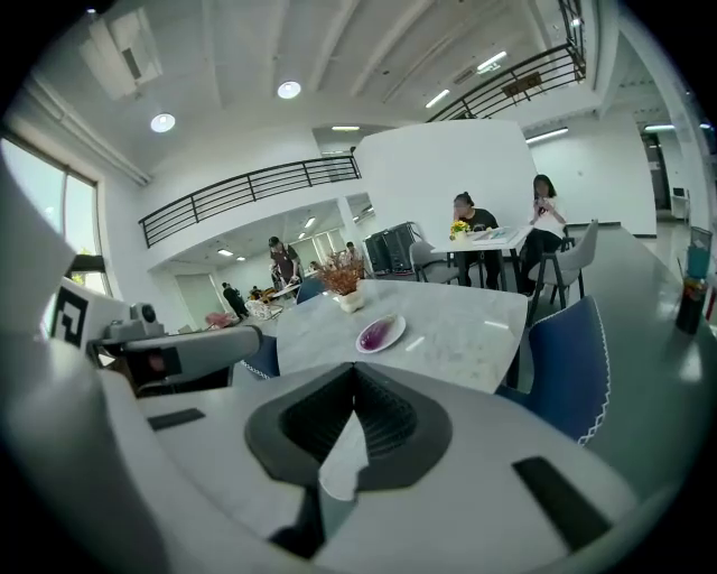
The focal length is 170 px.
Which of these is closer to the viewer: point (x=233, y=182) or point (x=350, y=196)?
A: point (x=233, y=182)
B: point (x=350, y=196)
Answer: A
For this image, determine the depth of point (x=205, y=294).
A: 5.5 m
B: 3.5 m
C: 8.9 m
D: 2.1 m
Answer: A
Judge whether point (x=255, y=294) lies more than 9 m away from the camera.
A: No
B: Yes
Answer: A
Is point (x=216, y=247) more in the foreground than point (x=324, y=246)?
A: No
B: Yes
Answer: B
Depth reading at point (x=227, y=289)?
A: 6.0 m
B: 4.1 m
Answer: A
